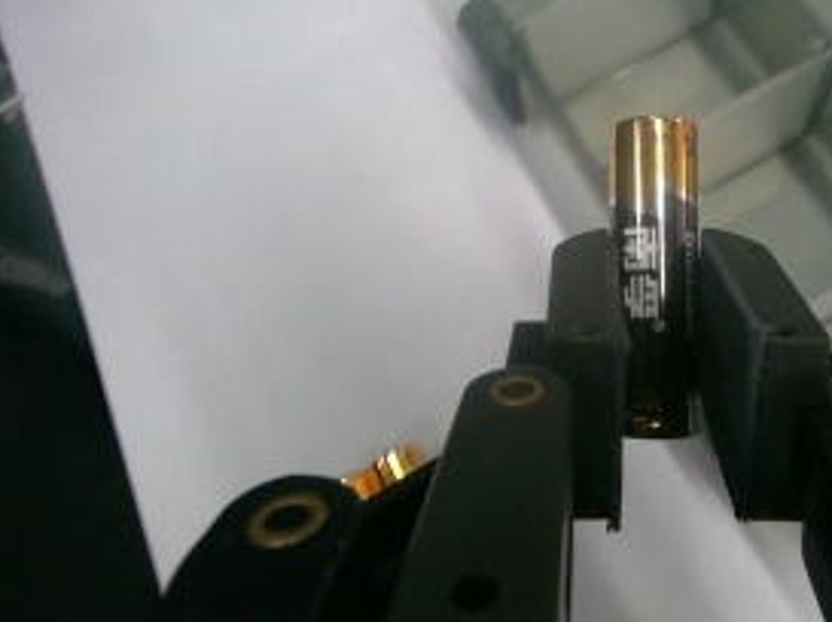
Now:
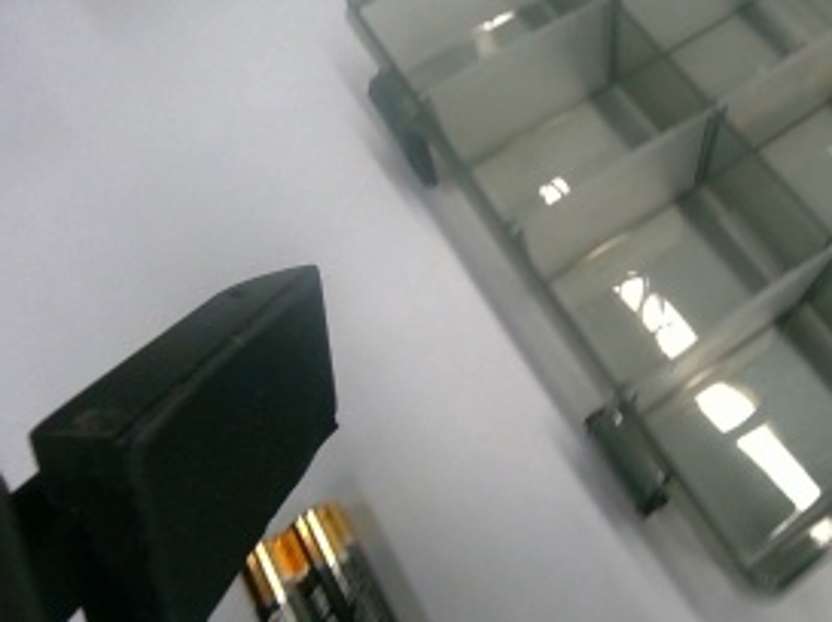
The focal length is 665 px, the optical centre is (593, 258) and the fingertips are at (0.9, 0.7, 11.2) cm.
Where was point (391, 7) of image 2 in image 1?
out of view
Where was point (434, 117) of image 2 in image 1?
[526, 49]
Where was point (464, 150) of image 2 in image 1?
[557, 86]
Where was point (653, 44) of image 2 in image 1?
out of view
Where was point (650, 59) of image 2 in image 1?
out of view
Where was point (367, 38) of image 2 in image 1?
out of view
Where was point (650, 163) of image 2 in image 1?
[759, 107]
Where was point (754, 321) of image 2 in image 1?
out of view
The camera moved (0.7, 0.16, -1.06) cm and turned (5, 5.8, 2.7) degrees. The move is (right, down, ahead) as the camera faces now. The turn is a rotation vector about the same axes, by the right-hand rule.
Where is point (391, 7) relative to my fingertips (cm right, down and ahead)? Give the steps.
Same point in image 1: out of view, so can't triangulate
Estimated depth ≈ 20.5 cm
Right of the camera = (x − centre x) × depth / focal length = (391 − 593) × 20.5 / 665 = -6.2 cm
Down from the camera = (y − centre y) × depth / focal length = (7 − 258) × 20.5 / 665 = -7.7 cm
From the fingertips = (right, down, depth) − fingertips = (-6.2, -7.7, 20.5) − (0.9, 0.7, 11.2) = (-7.1, -8.4, 9.3) cm
Is that point where the fingertips would close? no
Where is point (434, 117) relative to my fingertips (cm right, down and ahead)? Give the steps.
Same point in image 1: (526, 49)
Lens distortion: small
With the camera's turn undone = (526, 49) rotated by (-5, -5.8, -2.7) degrees = (451, 113)
Disparity in x = 451 − 434 = 17 px
Pixels from centre = 451 − 593 = -142 px
Depth = (focal length × move right − pixels from centre × move ahead) / disparity = (665 × 0.7 − (-142) × (-1.06)) / 17 = (465.5 − 150.52) / 17 = 314.98 / 17 = 18.5 cm
Right of the camera = (x − centre x) × depth / focal length = (434 − 593) × 18.5 / 665 = -4.4 cm
Down from the camera = (y − centre y) × depth / focal length = (117 − 258) × 18.5 / 665 = -3.9 cm
From the fingertips = (right, down, depth) − fingertips = (-4.4, -3.9, 18.5) − (0.9, 0.7, 11.2) = (-5.3, -4.6, 7.3) cm
Is that point where the fingertips would close? no
